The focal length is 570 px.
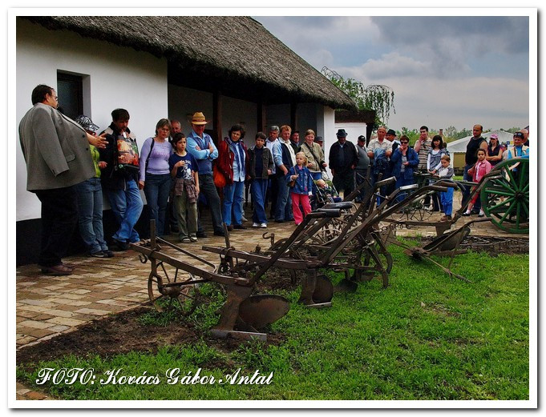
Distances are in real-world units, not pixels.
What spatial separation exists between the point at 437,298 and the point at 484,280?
1.02m

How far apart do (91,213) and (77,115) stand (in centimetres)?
152

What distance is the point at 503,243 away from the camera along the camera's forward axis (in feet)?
24.8

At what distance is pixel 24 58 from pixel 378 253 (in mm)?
4504

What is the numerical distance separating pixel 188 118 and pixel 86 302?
8.18m

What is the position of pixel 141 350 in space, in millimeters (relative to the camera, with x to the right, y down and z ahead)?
(-856, 924, 3727)

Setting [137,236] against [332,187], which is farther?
[332,187]

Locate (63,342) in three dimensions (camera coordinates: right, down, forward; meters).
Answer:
(-1.40, 0.90, 3.83)

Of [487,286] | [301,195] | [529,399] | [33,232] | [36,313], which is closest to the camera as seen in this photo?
[529,399]

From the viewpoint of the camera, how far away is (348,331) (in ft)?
13.5

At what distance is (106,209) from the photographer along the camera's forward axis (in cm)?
776

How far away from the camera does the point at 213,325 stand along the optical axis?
409cm

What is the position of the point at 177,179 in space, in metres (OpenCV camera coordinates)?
(-1.36, -0.41, 8.18)

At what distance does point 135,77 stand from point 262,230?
3.16m

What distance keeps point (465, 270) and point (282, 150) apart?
5.13 m

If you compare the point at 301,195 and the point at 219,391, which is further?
the point at 301,195

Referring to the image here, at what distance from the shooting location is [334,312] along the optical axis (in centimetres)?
456

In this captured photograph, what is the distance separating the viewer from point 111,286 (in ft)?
18.0

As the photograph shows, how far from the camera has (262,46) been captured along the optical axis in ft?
44.2

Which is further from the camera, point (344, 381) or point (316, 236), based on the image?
point (316, 236)

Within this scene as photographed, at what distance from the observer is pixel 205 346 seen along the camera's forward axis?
3.74 metres

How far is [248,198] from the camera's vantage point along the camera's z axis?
619 inches

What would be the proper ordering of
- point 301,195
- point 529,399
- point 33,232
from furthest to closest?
1. point 301,195
2. point 33,232
3. point 529,399
